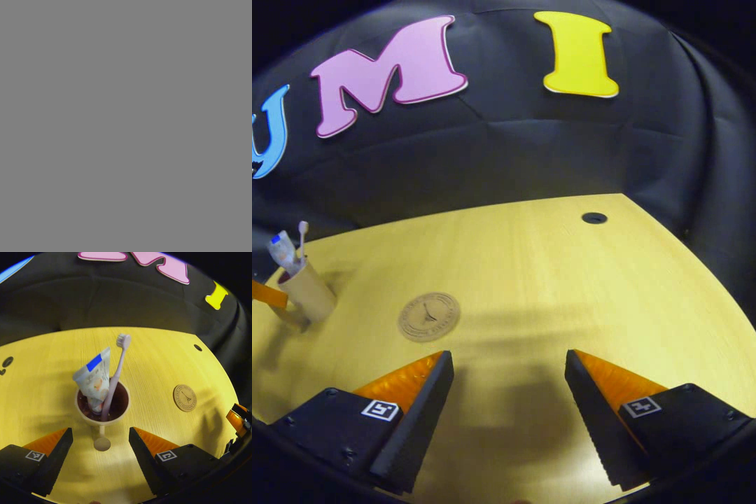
Along the viewing direction, how far away is the desktop near <35, 398>? Tell me briefly.
Around 19.2 centimeters.
please estimate depth for point <162, 401>
Tell me briefly.
About 27.0 centimeters.
What is the Euclidean distance between the coaster near <185, 398> and the desktop near <35, 398>? Tell me briefly.
That's roughly 39.6 centimeters.
depth of the coaster near <185, 398> relative to the toothpaste near <94, 380>, how much more
Tell me briefly.
By about 19.0 centimeters.
What is the distance between the camera and point <14, 355>? Tell me briefly.
Somewhere near 23.5 centimeters.
Looking at this photo, is point <72, 349> or point <54, 396> farther from where the picture was taken? Tell me briefly.
Point <72, 349> lies farther out.
